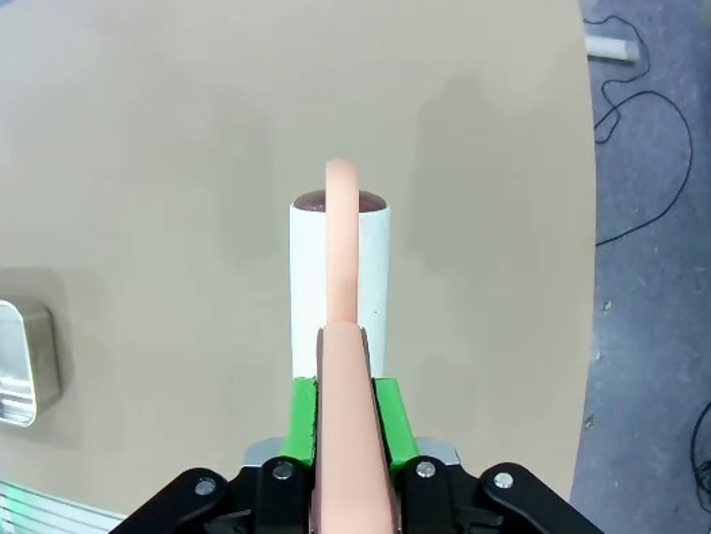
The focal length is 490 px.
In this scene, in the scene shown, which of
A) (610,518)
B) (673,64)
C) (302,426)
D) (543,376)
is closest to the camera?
(302,426)

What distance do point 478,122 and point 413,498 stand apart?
1.113 ft

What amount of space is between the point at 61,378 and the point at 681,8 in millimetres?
1680

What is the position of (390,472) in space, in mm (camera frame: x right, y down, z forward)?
(8, 48, 109)

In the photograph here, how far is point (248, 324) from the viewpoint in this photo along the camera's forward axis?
415 mm

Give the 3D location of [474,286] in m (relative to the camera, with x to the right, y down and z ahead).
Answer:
(0.096, 0.015, 0.388)

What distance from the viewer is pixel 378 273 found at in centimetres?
18.8

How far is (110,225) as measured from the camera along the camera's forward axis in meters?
0.427

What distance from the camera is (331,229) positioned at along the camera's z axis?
0.167 metres

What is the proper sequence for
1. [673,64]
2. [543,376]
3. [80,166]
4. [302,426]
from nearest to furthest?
1. [302,426]
2. [543,376]
3. [80,166]
4. [673,64]

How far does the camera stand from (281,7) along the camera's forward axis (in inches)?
15.42

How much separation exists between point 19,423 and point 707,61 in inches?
67.47

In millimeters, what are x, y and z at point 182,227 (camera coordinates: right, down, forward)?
(-154, -36, 417)

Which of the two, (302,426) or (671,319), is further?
(671,319)

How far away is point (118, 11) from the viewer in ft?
1.351

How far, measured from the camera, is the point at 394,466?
0.356 ft

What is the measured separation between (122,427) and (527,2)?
0.553 meters

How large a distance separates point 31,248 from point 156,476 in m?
0.272

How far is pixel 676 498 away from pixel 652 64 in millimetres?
1308

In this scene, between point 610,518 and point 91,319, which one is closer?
point 91,319

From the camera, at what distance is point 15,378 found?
1.504ft

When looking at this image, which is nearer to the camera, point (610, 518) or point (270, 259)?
point (270, 259)

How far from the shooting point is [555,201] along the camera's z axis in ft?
1.228
